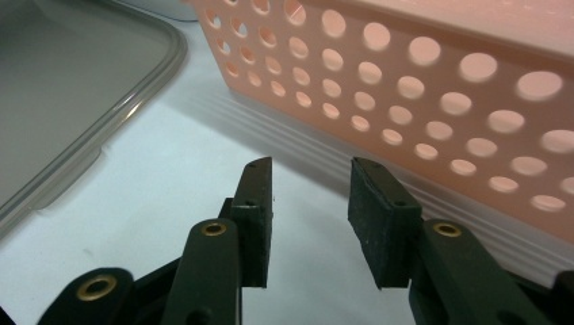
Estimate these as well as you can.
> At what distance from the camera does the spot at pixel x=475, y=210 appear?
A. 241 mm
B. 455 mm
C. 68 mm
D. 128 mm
D
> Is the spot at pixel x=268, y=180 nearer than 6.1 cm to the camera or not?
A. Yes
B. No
B
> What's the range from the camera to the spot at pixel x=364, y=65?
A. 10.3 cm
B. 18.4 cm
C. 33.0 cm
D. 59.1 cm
A
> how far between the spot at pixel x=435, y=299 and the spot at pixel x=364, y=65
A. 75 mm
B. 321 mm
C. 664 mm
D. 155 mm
A
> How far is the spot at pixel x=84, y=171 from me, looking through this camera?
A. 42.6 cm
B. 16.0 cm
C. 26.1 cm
B
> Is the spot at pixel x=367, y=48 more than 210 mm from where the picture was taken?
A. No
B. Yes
A
